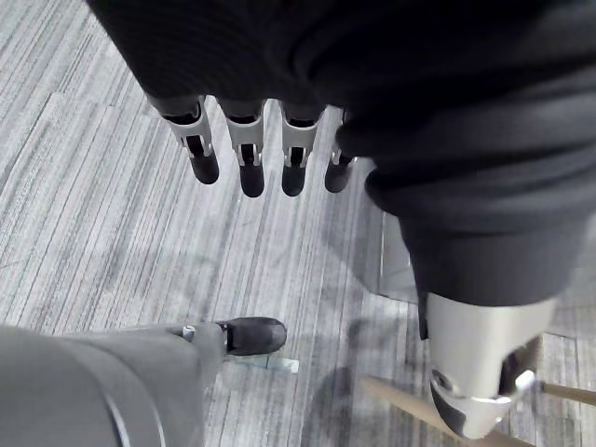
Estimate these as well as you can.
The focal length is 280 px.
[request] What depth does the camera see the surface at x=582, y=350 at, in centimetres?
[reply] About 58.8 cm from the camera.
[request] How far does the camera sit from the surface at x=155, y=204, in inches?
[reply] Looks like 22.2 in.
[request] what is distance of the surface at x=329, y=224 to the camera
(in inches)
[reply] It's 23.7 in away.
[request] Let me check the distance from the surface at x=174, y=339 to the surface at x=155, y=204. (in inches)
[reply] Straight line: 15.7 in.
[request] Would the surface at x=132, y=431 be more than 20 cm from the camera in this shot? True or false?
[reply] false
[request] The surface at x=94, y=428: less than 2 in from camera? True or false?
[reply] false
